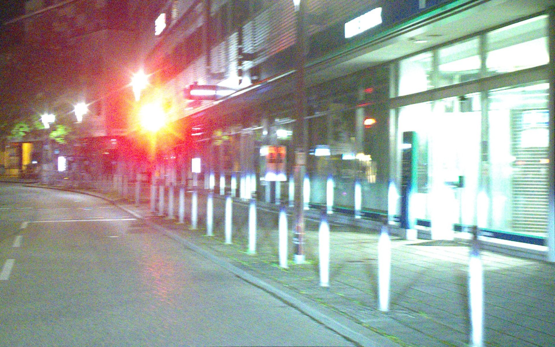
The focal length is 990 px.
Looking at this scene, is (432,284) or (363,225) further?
(363,225)

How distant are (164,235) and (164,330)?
38.6ft

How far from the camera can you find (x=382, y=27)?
52.5 feet

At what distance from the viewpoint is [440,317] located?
9.19 meters

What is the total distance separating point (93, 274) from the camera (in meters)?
13.6

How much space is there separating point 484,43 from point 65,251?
812cm

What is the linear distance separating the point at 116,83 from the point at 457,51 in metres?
56.0

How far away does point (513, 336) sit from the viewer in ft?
26.6

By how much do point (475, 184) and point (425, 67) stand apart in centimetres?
456

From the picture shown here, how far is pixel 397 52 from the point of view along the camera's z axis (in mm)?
18342

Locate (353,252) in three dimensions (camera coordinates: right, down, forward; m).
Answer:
(1.22, 1.30, 15.59)

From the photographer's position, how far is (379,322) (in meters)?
8.83

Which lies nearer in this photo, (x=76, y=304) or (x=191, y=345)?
(x=191, y=345)

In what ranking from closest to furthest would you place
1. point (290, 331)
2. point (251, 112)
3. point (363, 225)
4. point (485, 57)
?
point (290, 331), point (485, 57), point (363, 225), point (251, 112)

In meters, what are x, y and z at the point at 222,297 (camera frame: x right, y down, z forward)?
(-0.60, 1.43, 11.19)

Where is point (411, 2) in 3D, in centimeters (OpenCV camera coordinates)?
(201, -247, 1468)

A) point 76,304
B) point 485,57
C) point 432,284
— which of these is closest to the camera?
point 76,304

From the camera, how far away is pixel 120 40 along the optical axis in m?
72.1

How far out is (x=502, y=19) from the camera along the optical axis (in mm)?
14333

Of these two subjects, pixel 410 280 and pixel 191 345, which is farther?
pixel 410 280

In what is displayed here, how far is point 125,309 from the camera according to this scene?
1029cm

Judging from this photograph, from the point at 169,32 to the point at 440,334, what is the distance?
37770 millimetres

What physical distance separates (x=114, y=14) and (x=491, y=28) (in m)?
61.9
